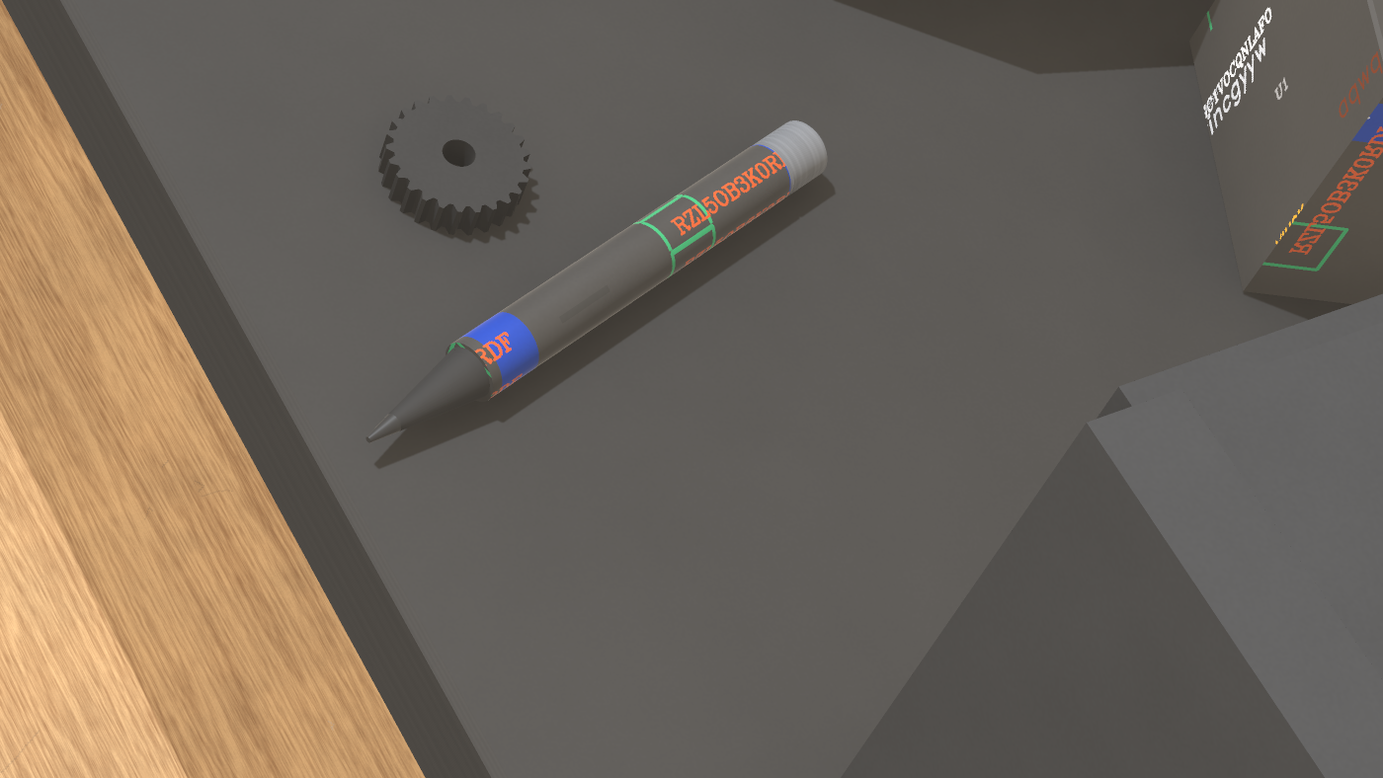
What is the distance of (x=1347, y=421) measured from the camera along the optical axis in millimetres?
417

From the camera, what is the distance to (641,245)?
2.056ft

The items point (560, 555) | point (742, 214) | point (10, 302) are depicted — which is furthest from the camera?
point (10, 302)

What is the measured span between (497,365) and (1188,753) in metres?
0.228

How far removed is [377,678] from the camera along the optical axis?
1.961 ft

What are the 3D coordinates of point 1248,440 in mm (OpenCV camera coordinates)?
(73, 7, 409)

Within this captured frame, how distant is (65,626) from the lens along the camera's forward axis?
1329 mm

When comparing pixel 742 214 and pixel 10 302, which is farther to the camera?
pixel 10 302

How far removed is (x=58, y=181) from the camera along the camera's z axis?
1.460m

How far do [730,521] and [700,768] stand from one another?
56 millimetres

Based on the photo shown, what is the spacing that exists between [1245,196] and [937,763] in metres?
0.265

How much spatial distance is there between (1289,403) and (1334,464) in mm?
10

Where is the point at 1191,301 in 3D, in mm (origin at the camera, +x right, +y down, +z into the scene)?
(109, -19, 679)

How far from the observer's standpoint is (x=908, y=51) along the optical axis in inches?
27.46

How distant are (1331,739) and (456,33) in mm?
328

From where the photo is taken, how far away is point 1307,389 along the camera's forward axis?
0.418m

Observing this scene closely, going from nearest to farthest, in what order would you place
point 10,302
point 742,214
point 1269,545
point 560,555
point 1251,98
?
point 1269,545, point 560,555, point 742,214, point 1251,98, point 10,302

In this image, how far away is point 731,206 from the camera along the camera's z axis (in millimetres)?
641

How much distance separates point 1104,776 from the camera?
1.381ft

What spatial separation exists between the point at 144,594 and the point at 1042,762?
96.0 cm

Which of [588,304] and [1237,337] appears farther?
[1237,337]

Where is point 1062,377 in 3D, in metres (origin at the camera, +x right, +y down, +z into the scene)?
(0.078, -0.002, 0.656)
